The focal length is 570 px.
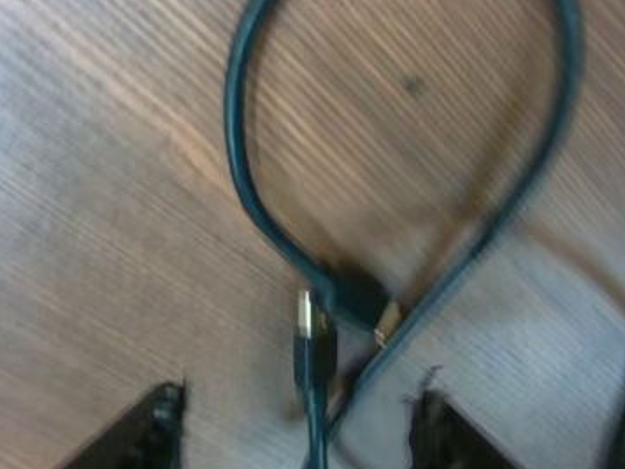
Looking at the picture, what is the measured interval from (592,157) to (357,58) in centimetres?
7.9

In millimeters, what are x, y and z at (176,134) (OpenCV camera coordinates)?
(-38, -28, 159)

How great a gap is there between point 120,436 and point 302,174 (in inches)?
4.15

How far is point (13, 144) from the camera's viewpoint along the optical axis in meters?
0.156

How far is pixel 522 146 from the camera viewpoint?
169 millimetres

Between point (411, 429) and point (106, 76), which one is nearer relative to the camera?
point (106, 76)

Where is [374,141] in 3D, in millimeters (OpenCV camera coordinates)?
(18, -27, 165)

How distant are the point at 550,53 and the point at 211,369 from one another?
0.143 m

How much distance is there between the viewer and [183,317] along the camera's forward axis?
18.3 centimetres

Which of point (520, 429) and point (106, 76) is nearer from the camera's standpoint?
point (106, 76)

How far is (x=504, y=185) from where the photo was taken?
17.4 centimetres

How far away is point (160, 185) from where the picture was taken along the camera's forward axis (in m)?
0.164

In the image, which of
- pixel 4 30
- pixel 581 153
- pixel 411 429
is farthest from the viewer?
pixel 411 429

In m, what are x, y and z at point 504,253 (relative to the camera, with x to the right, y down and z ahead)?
(0.061, 0.006, 0.183)

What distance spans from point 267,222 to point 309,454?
0.276 ft

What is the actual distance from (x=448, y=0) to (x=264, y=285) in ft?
0.323

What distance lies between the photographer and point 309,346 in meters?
0.180

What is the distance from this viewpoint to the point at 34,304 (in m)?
0.177

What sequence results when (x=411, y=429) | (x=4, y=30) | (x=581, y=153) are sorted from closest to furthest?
1. (x=4, y=30)
2. (x=581, y=153)
3. (x=411, y=429)

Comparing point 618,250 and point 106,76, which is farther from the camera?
point 618,250

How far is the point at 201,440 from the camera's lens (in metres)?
0.205

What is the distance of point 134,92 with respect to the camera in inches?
6.02

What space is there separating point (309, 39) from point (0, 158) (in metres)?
0.092
